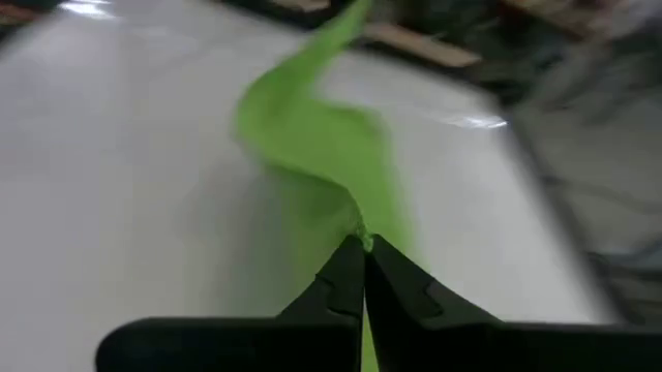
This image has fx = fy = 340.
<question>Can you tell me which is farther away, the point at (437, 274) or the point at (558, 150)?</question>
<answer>the point at (558, 150)</answer>
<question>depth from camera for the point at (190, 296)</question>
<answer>0.260 m</answer>
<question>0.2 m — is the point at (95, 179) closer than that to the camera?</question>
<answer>no</answer>
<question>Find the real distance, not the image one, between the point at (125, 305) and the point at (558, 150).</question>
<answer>3.144 m</answer>
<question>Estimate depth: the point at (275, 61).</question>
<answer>0.540 m</answer>
